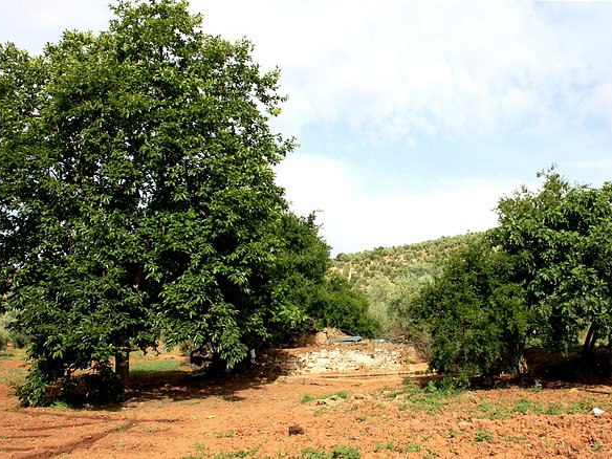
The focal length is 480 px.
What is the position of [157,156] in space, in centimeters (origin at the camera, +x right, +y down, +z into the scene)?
(-429, -210, 1386)

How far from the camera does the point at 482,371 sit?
546 inches

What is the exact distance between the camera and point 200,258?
1396 centimetres

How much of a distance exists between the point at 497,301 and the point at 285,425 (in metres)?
6.76

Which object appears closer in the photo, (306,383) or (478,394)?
(478,394)

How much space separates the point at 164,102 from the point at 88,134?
2.38 meters

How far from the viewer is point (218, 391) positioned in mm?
17881

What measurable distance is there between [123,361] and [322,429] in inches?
334

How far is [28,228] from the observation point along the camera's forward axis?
47.0 feet

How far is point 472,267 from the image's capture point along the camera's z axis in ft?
47.7

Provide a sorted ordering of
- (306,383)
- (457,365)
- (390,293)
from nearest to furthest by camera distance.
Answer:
(457,365) → (306,383) → (390,293)

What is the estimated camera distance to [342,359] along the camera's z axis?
2307 centimetres

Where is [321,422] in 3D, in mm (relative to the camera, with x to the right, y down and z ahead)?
(346, 4405, 10904)

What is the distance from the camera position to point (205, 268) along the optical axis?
13.9 m

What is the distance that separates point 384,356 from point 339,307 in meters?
5.48

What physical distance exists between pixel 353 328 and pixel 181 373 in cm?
1059

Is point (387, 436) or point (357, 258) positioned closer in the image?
point (387, 436)

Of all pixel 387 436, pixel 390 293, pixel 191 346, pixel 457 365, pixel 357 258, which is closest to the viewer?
pixel 387 436

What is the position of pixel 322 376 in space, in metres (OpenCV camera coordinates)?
(0.74, 6.71, 21.82)

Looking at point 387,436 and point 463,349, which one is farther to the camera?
point 463,349

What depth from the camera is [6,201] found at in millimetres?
13610

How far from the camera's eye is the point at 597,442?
24.3 feet

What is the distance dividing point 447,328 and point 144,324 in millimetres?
8956
